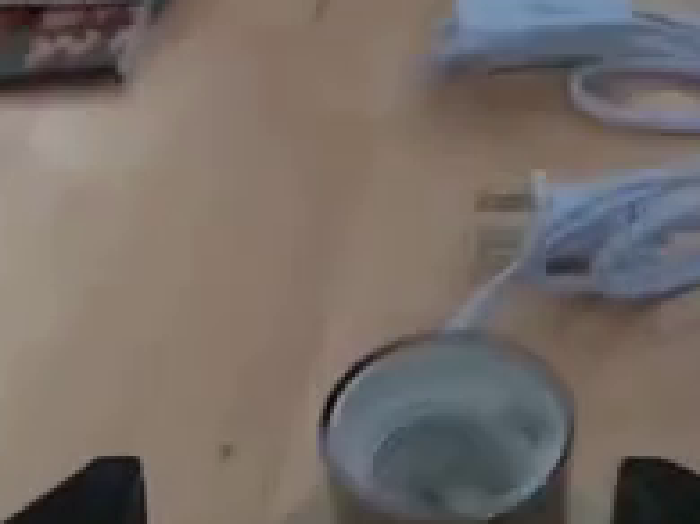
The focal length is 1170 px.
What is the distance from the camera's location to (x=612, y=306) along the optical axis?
0.329m

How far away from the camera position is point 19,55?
0.453 m

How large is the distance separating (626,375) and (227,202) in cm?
14.0

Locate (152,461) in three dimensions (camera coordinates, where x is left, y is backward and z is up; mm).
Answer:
(51, -293, -51)

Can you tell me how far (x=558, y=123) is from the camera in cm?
39.7

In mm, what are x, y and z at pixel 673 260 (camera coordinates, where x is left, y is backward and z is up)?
(-89, -331, 0)

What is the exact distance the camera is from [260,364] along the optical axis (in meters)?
0.318

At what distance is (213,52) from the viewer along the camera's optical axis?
458 millimetres

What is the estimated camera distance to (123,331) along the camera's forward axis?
331 millimetres

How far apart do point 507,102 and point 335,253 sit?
9.9 cm

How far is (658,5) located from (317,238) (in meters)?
0.185

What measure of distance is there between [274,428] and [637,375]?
0.312ft

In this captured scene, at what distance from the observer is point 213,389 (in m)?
0.311

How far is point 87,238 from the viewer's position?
1.207ft

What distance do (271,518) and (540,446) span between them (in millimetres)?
99

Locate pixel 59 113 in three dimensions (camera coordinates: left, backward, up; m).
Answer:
(0.109, -0.429, 0.055)

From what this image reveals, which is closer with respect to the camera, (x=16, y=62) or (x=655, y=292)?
(x=655, y=292)

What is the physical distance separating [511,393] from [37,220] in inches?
8.63

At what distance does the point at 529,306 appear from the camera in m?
0.331
